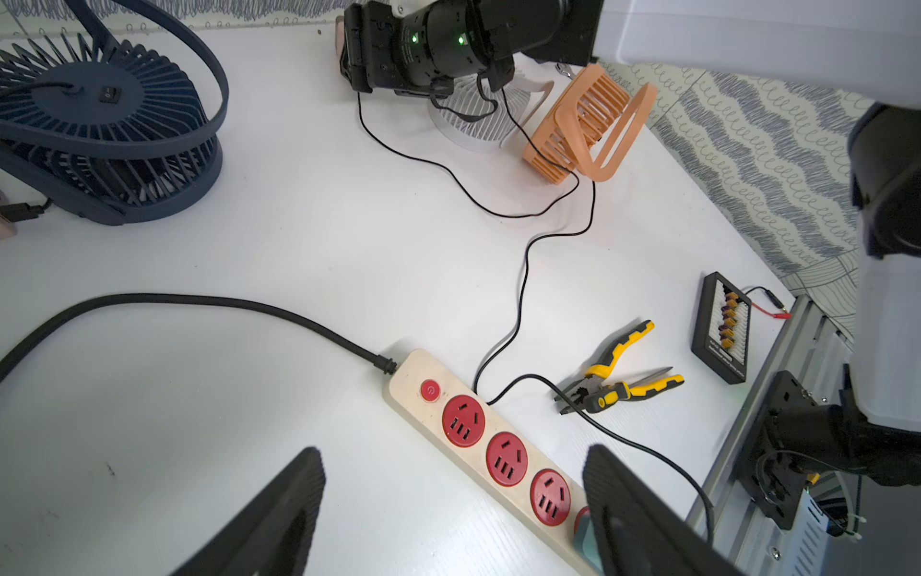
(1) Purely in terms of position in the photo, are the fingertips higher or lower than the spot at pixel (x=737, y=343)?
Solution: Lower.
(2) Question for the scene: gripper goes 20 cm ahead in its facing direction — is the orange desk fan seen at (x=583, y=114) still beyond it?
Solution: Yep.
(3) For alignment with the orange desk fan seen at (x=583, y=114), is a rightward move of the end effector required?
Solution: Yep.
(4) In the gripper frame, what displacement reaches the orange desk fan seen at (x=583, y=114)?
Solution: 15.1 cm to the right, 8.0 cm up, 35.6 cm forward.
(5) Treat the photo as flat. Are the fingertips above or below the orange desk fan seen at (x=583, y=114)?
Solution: Below.
